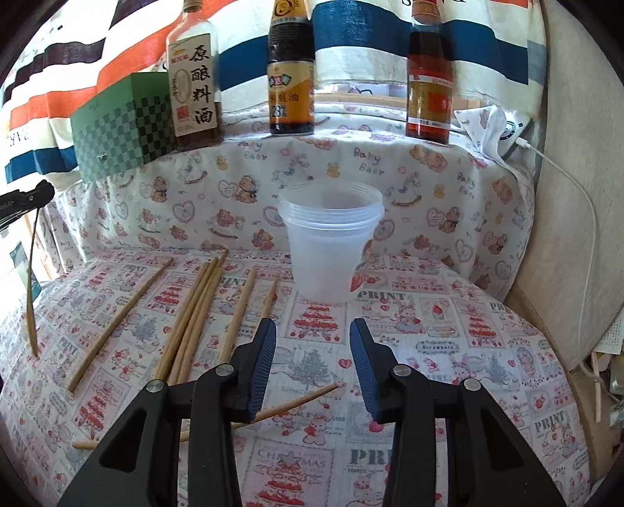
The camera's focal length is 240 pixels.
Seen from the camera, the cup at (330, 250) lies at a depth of twenty centimetres.
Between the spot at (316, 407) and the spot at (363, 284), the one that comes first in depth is the spot at (316, 407).
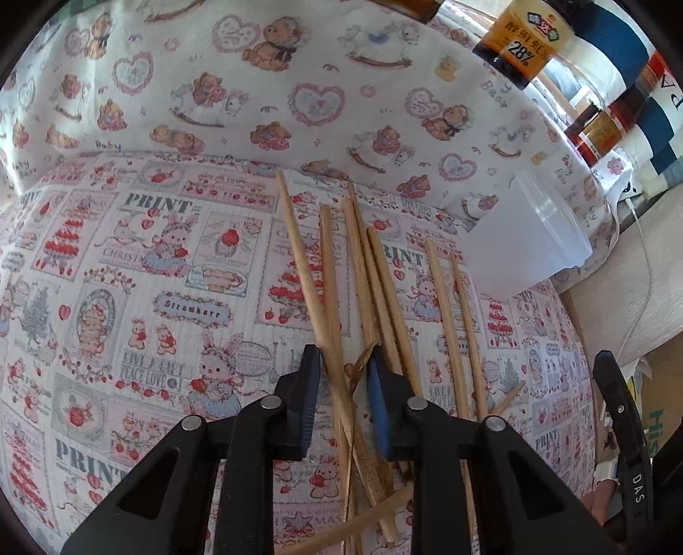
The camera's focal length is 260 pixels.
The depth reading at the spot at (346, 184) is twenty-one centimetres.
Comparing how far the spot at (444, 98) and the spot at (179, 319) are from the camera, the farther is the spot at (444, 98).
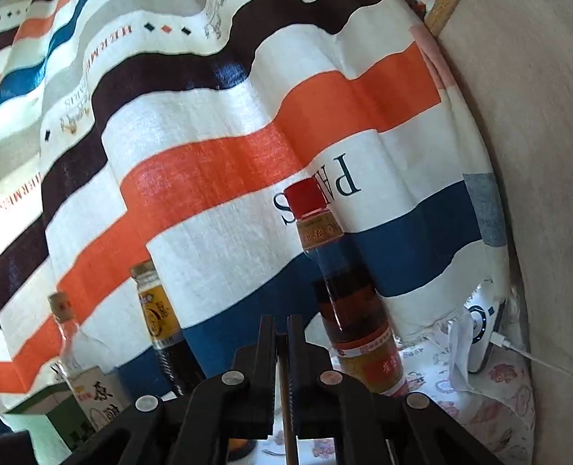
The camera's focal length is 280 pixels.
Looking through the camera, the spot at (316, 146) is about twenty-four centimetres away.
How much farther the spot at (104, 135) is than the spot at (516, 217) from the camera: four centimetres.
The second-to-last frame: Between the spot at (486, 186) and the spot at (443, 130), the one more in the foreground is the spot at (443, 130).
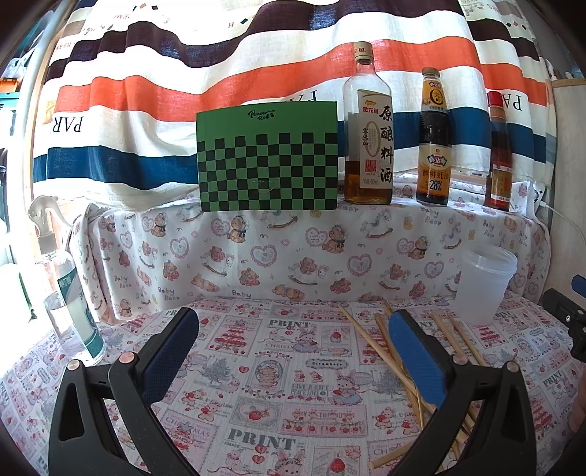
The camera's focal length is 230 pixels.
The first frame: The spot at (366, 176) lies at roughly twenty-five centimetres from the camera.
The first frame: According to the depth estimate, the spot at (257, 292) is twenty-six centimetres from the camera.
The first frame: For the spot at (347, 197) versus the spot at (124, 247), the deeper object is the spot at (124, 247).
